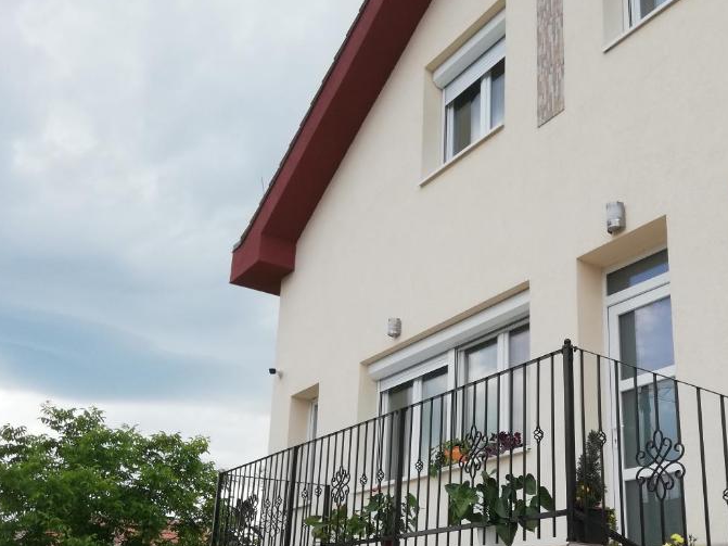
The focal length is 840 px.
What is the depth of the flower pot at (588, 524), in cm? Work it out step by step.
Endpoints: (571, 526), (610, 526)
Real size ≈ 21.1 cm
Size in the image = 610 − 571 = 39 px
Distance from the camera = focal length × real size ÷ size in the image = 840 × 21.1 ÷ 39 = 454.5 cm
